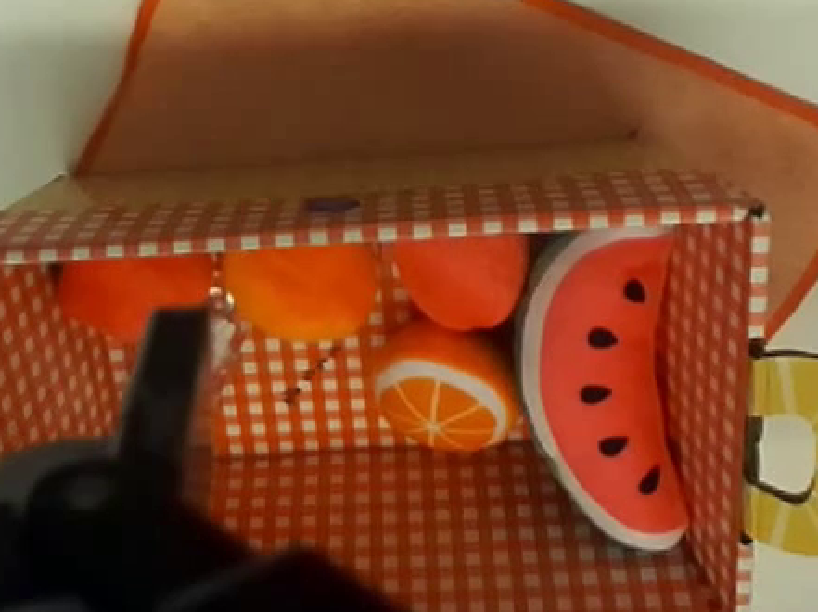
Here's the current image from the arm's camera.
width of the orange at pixel <436, 371> (meters) = 0.057
